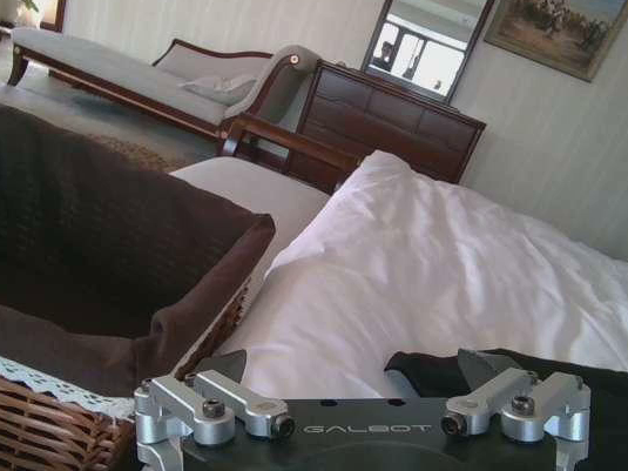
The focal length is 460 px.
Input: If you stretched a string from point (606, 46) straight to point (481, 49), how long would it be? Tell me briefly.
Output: Around 0.8 m, point to point.
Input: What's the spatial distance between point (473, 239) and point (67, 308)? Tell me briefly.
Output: Best guess: 0.7 m.
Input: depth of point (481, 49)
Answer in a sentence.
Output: That's 3.2 m.
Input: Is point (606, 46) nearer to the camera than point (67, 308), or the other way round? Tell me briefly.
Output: Looks like point (67, 308).
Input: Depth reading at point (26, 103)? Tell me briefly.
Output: Roughly 2.8 m from the viewpoint.
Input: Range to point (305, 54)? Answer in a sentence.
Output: The camera is 2.8 m from point (305, 54).
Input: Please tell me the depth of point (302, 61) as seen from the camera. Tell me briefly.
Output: Somewhere near 2.7 m.
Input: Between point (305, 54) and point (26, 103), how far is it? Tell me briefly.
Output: Roughly 1.7 m in a straight line.
